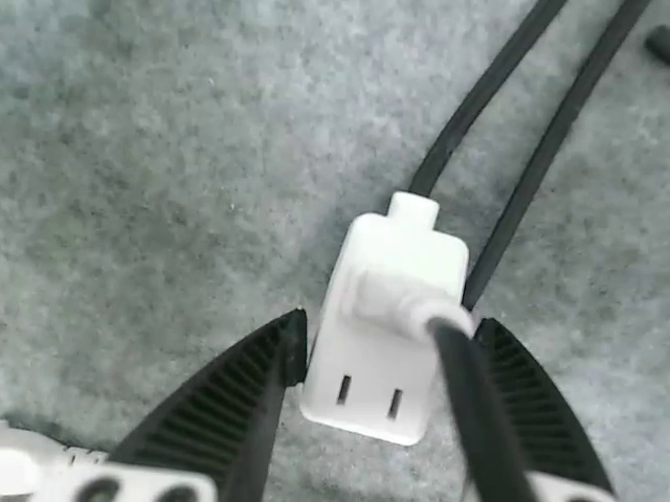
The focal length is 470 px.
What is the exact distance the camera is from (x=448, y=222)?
0.122 metres

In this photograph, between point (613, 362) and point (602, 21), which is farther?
point (613, 362)

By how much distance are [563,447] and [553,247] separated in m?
0.055

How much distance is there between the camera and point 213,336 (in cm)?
13.7

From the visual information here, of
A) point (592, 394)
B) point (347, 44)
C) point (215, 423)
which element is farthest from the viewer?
point (592, 394)

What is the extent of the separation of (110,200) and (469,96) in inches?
3.77

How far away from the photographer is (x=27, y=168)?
125mm

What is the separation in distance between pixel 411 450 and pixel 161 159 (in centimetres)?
11.0

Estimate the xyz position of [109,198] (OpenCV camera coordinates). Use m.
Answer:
(-0.063, -0.014, 0.126)

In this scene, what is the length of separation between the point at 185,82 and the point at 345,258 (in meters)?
0.058

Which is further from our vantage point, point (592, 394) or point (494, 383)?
point (592, 394)

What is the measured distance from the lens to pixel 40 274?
13.4 centimetres

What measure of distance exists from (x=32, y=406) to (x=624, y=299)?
0.177 m

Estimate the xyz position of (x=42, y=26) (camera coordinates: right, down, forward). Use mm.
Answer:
(-73, -55, 114)

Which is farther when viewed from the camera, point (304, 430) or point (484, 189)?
point (304, 430)

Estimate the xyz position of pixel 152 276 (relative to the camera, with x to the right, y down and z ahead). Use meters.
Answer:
(-0.054, 0.007, 0.132)

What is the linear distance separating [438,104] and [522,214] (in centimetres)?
3.5

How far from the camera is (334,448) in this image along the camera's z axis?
0.479ft

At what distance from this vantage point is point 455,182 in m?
0.118

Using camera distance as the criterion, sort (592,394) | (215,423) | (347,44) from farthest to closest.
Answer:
(592,394) → (347,44) → (215,423)

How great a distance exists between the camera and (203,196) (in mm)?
124

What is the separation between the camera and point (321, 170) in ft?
0.393

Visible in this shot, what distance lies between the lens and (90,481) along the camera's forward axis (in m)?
0.070
